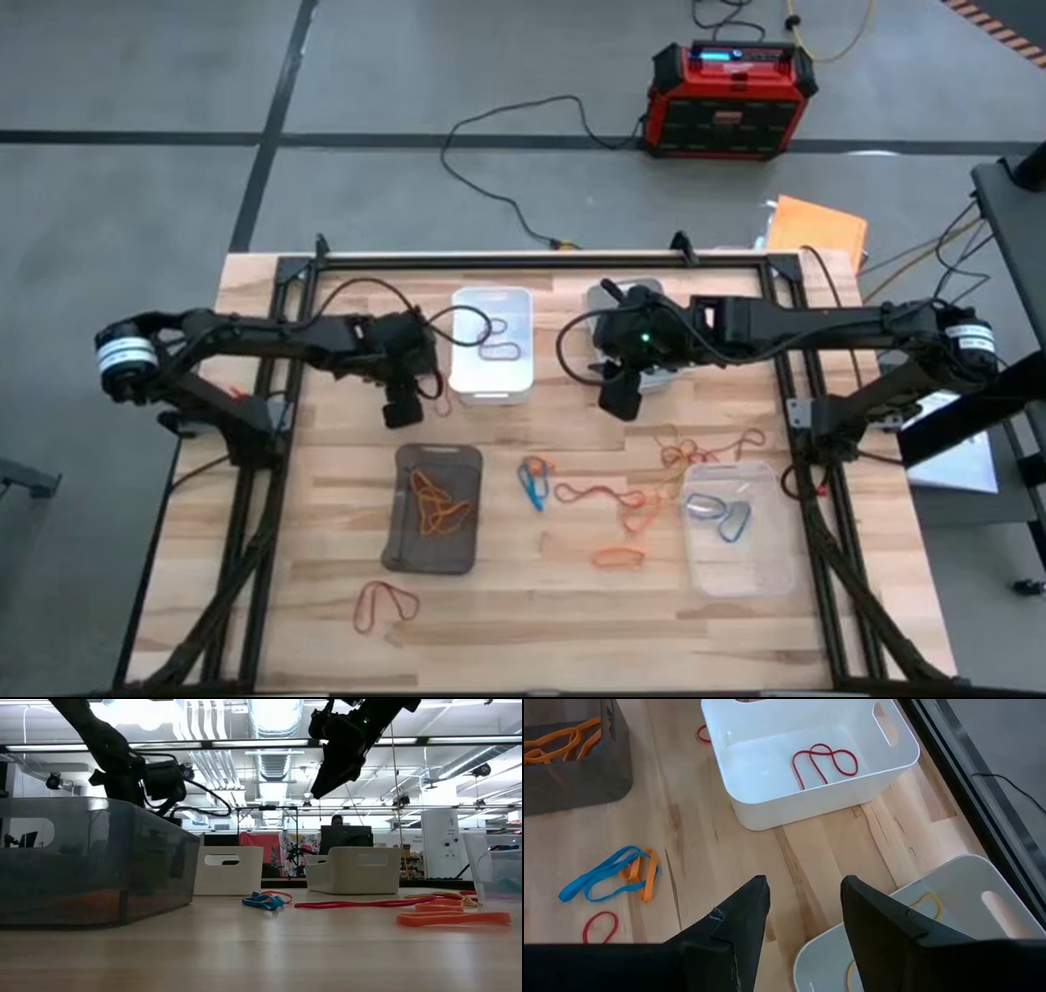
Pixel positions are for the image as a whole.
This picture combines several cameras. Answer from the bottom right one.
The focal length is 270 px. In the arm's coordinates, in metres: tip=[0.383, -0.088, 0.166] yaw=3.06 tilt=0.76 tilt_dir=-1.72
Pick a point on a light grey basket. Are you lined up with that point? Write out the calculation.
Light grey basket: at (964, 894)
Going straight down, the gripper lands at: (784, 928)
Offset right in the image: about 0.174 m
Offset up in the image: about 0.029 m
Image right, in the arm's axes = (cos(yaw), sin(yaw)) = (cos(3.06), sin(3.06)) = (-0.997, 0.082)
Image up, in the arm's axes = (-sin(yaw), cos(yaw)) = (-0.082, -0.997)
Move = offset right * image right + offset up * image up = 0.174 * (-0.997, 0.082) + 0.029 * (-0.082, -0.997) = (-0.176, -0.015) m
Goal = tip + move = (0.383, -0.088) + (-0.176, -0.015) = (0.207, -0.103) m
Length of the move = sqrt((-0.176)^2 + (-0.015)^2) = 0.177 m
Lined up (within 0.02 m)? 0.177 >= 0.02, so no
